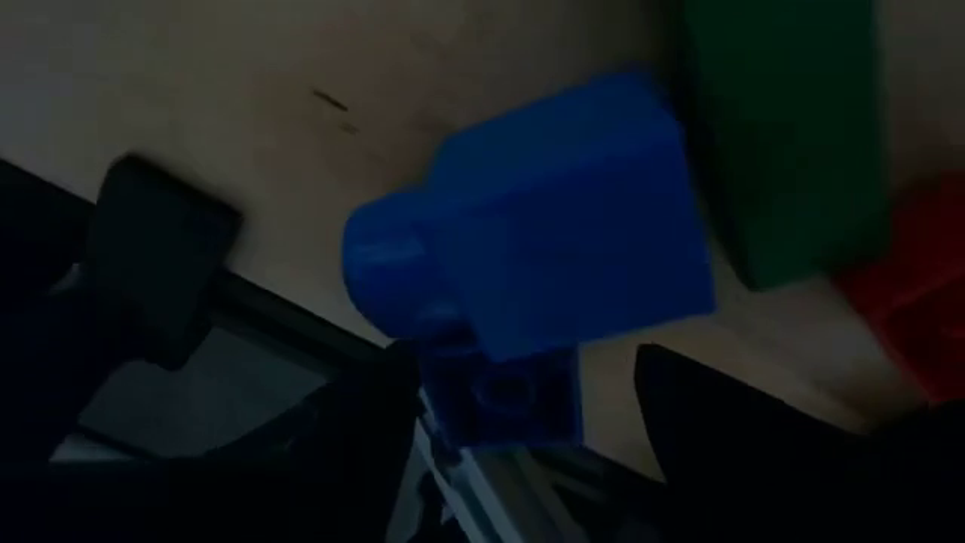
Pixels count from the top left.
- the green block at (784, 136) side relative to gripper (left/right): right
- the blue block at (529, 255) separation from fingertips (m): 0.045
